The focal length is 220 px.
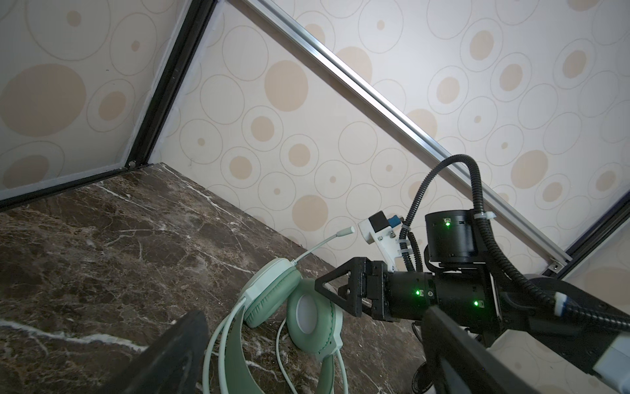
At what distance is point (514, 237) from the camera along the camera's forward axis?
693mm

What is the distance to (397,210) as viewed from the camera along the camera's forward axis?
2.139 ft

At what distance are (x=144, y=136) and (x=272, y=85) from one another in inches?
12.53

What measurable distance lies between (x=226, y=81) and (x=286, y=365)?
1.804 ft

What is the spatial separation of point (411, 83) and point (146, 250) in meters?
0.635

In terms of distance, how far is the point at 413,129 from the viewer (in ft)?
1.792

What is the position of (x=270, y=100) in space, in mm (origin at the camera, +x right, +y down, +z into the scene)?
(-101, -220, 541)

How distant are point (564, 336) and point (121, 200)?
584 mm

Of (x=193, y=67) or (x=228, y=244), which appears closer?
(x=228, y=244)

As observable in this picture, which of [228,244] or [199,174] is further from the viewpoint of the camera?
[199,174]

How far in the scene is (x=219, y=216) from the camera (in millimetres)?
518

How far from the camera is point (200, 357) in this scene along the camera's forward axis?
8.7 centimetres

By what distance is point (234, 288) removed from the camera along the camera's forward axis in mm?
375

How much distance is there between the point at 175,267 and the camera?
33.9 cm

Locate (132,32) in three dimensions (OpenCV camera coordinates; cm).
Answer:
(-29.9, -25.6, 36.6)

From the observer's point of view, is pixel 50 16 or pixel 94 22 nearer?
pixel 50 16

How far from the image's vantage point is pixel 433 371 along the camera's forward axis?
0.277ft

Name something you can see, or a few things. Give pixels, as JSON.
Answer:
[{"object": "microphone boom", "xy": [344, 231]}]
